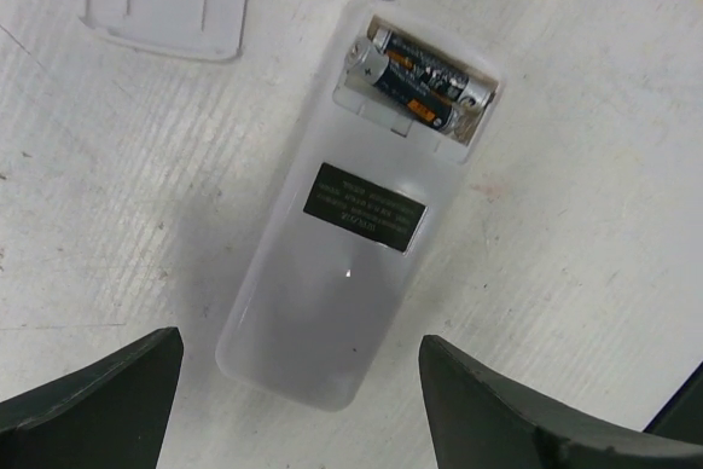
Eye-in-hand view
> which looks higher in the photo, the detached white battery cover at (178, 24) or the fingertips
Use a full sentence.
The detached white battery cover at (178, 24) is higher in the photo.
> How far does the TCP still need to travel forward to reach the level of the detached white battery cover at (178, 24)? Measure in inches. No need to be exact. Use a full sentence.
In the pointing direction, the distance still to close between the jaws and the detached white battery cover at (178, 24) is 3in.
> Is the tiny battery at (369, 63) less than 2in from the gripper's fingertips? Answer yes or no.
no
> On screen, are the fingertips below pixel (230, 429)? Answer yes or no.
No.
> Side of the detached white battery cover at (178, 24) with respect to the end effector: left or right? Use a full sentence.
In the photo, the detached white battery cover at (178, 24) is found to the left of the gripper.
